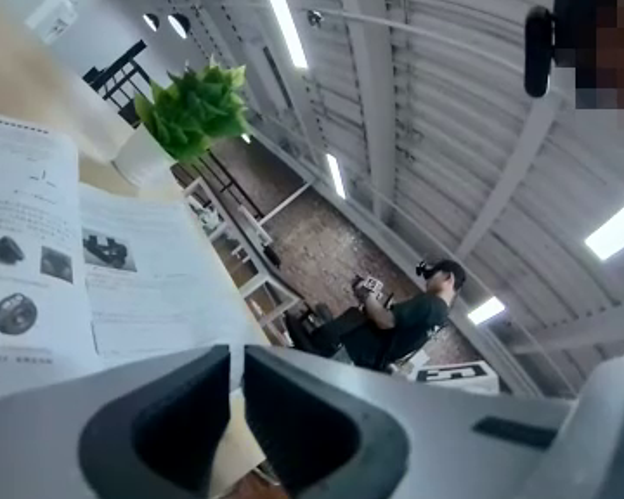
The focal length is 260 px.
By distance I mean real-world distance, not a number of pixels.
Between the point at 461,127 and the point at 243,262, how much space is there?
2928 millimetres

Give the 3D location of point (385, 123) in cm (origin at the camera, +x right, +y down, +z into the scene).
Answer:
(93.0, -146.3, 295.8)

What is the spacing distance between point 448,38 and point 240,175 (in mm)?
3749

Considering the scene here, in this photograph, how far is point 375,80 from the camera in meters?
2.361

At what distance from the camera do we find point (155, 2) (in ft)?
9.397

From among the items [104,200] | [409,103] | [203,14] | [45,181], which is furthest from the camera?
[203,14]

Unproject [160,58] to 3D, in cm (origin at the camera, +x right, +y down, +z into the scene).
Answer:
(-265.1, -357.6, 351.5)

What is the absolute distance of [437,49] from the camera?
1890mm

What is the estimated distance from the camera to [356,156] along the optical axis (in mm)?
4294

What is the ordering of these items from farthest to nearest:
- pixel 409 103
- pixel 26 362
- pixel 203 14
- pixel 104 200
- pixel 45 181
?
pixel 203 14 > pixel 409 103 > pixel 104 200 > pixel 45 181 > pixel 26 362

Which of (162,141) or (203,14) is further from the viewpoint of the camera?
(203,14)

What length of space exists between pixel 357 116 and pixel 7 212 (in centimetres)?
397.1

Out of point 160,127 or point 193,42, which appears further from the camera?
point 193,42

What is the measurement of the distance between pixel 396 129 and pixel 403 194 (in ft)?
4.164

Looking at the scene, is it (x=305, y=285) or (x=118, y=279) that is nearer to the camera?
(x=118, y=279)

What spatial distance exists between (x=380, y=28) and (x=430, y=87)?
752 millimetres

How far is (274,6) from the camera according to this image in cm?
189.5

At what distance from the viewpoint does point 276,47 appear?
304.5 centimetres

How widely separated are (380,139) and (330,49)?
129.3 centimetres

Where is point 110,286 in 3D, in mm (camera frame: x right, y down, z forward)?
(-170, 37, 182)

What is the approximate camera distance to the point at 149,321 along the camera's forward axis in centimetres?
21.1

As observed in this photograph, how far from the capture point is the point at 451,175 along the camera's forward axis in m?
3.039

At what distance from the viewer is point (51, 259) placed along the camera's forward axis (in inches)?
3.80
